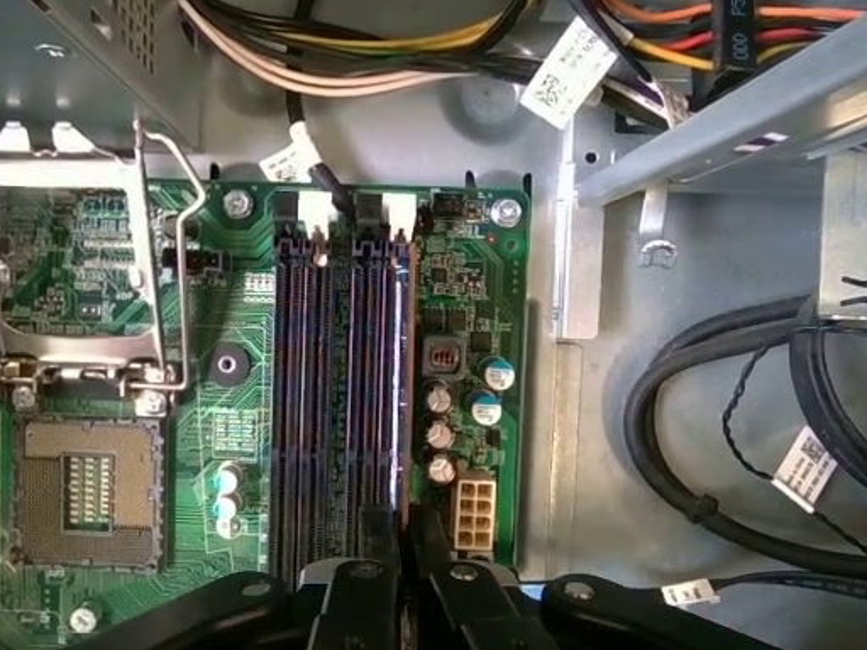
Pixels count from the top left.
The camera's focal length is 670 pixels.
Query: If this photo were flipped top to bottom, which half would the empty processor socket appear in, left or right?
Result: left
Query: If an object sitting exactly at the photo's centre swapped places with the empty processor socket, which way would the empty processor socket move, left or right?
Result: right
